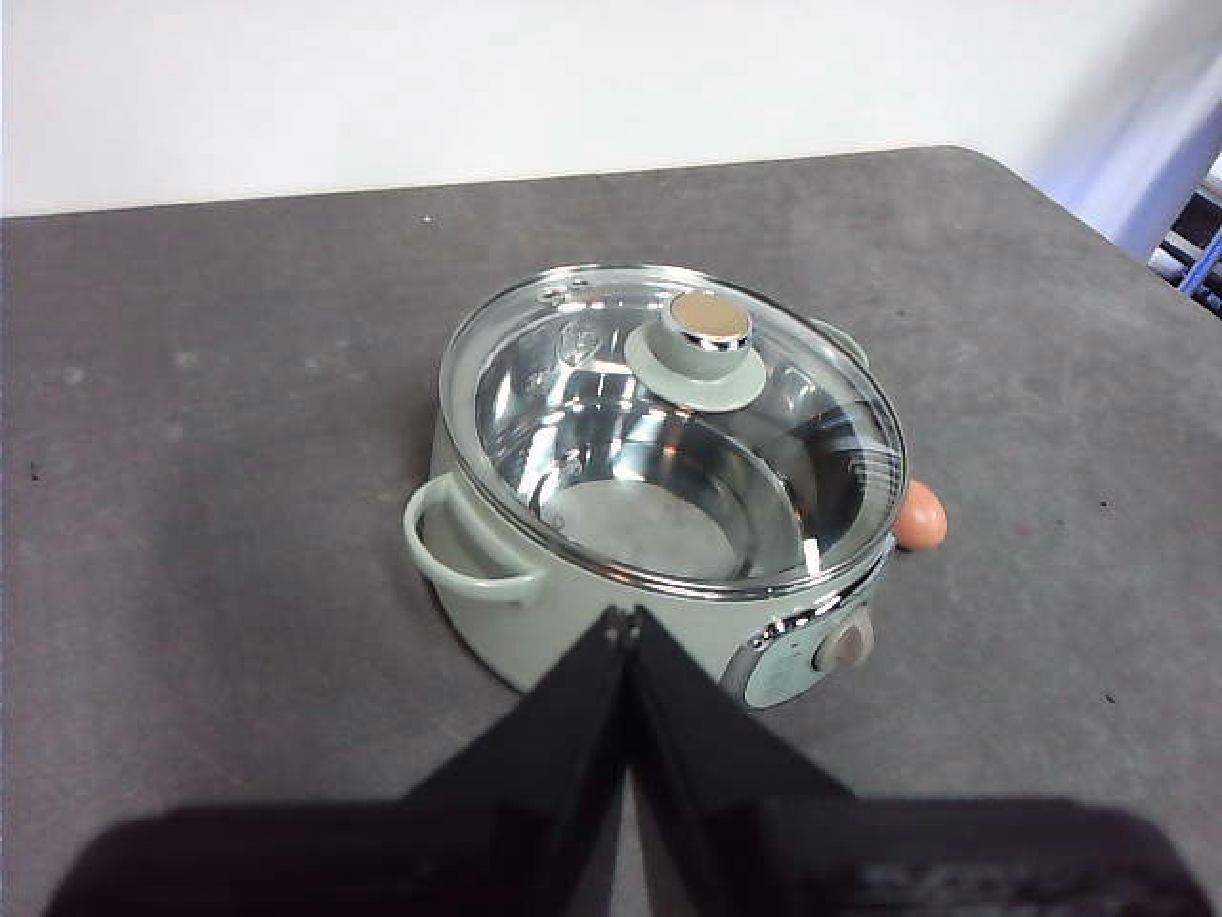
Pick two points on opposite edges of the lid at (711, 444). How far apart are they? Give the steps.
Real span ~ 23.3 cm
Edges: (447, 353), (898, 509)
Span in pixels = sqrt((898 - 447)**2 + (509 - 353)**2) = 477 px
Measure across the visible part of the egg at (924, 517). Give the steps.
Real span ~ 3.9 cm
Edges: (913, 549), (933, 494)
Span in pixels = sqrt((933 - 913)**2 + (549 - 494)**2) = 59 px
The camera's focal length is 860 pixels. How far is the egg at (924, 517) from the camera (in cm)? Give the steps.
Distance = focal length * real span / span in pixels = 860 * 3.9 / 59 = 56.8 cm
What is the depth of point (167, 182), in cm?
69.8
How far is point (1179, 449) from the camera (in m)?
0.724
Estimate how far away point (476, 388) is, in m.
0.426
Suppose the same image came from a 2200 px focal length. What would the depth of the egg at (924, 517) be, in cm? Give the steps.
Distance = focal length * real span / span in pixels = 2200 * 3.9 / 59 = 145.4 cm
